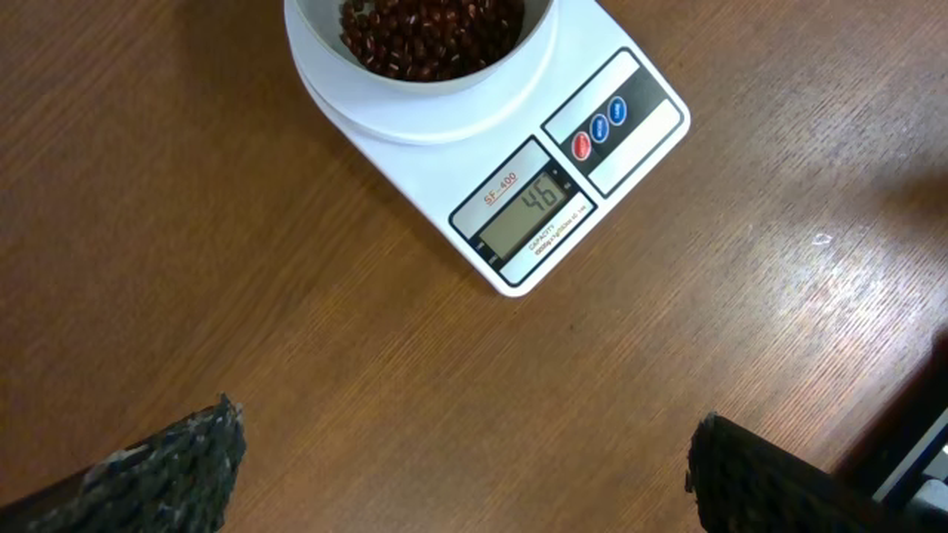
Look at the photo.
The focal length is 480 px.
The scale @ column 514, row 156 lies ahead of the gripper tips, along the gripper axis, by 19.9 cm.
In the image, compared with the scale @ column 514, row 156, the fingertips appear lower.
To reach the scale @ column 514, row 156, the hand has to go right.
